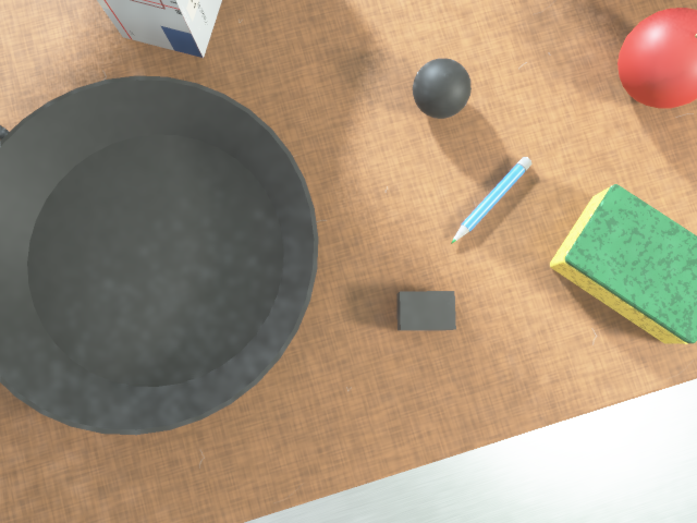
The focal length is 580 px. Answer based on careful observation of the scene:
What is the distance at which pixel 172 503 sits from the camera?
15.96 inches

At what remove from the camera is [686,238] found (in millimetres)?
401

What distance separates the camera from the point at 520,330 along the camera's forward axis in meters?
0.425

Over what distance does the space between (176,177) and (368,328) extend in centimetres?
18.1

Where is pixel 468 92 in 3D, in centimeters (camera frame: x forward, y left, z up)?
(41.8, -8.6, 12.1)

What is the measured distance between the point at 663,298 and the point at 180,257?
33.8cm

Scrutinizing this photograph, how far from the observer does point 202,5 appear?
421 millimetres

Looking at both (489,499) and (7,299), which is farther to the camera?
(489,499)

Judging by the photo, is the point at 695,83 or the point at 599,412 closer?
the point at 695,83

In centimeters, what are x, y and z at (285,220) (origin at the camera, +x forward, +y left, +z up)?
(42.1, 4.5, 2.9)

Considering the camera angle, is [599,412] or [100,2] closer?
[100,2]

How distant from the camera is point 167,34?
0.427 m

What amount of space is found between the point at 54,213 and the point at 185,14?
17.2 centimetres

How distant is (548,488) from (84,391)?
0.841 meters

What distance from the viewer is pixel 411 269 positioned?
431 mm

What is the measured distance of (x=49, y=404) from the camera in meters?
0.375

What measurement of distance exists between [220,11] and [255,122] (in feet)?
0.400

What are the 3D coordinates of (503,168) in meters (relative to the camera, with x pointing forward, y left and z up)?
(0.443, -0.118, 0.071)

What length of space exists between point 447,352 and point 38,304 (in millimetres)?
296

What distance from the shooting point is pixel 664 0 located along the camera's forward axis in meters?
0.464

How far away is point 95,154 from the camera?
1.430ft
